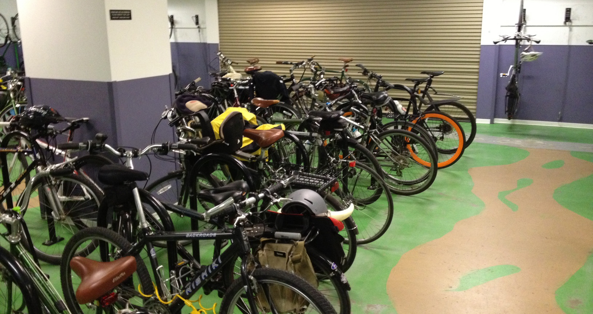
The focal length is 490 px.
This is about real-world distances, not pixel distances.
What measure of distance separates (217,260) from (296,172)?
0.76 metres

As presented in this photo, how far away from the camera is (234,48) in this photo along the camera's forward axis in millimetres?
10062

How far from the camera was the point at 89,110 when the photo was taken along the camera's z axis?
371cm

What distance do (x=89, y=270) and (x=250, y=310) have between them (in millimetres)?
687

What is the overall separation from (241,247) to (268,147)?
134 cm

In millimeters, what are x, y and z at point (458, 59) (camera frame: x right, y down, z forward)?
(2648, -1593, 8055)

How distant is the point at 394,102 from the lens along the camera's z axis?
5527 millimetres

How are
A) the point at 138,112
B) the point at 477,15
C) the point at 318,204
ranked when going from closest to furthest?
the point at 318,204, the point at 138,112, the point at 477,15

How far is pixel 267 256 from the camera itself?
227 cm

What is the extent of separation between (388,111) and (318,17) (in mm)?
3504

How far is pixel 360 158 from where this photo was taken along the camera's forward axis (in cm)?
409

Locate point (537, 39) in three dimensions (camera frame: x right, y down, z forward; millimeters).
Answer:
(3659, -1781, 7469)

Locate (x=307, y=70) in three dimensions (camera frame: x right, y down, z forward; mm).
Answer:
(205, -1647, 9375)

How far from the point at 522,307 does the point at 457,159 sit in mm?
2934

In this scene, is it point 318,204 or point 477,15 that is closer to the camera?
point 318,204

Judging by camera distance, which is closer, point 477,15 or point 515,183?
point 515,183

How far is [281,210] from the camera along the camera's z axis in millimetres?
2416

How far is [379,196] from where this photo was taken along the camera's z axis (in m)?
3.93

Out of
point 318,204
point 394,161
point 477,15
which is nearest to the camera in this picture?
point 318,204

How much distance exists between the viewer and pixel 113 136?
3.69 meters

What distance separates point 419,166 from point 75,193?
311cm

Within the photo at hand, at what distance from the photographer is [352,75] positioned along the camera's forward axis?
354 inches
